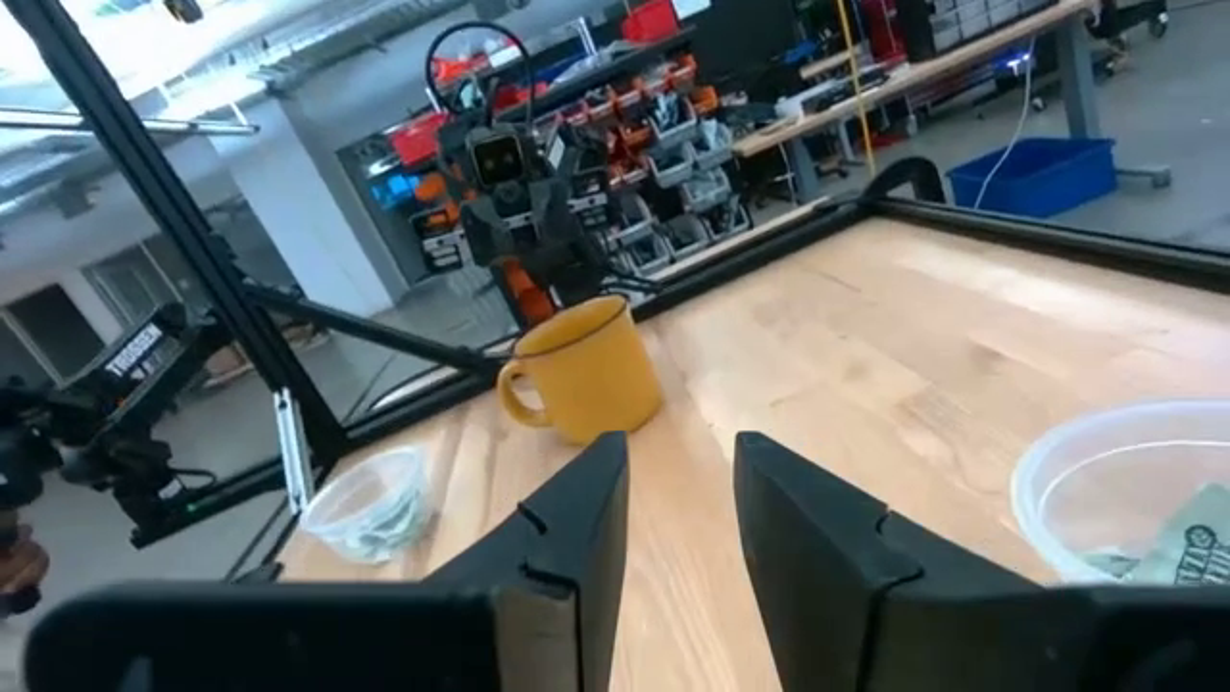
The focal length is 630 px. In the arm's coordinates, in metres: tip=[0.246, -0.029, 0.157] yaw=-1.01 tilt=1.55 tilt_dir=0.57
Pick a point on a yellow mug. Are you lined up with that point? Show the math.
Yellow mug: pixel (583, 358)
Spot straight below the gripper: below the picture
Error right in the picture ≈ -0.084 m
Error up in the picture ≈ 0.351 m
Picture right, in the arm's axes = (cos(yaw), sin(yaw)) = (cos(-1.01), sin(-1.01)) = (0.532, -0.847)
Picture up, in the arm's axes = (-sin(yaw), cos(yaw)) = (0.847, 0.532)
Move = error right * picture right + error up * picture up = -0.084 * (0.532, -0.847) + 0.351 * (0.847, 0.532) = (0.253, 0.258) m
Target = tip + move = (0.246, -0.029) + (0.253, 0.258) = (0.499, 0.229) m
Distance to move = sqrt(0.253^2 + 0.258^2) = 0.361 m
Lined up (within 0.02 m)? 0.361 >= 0.02, so no
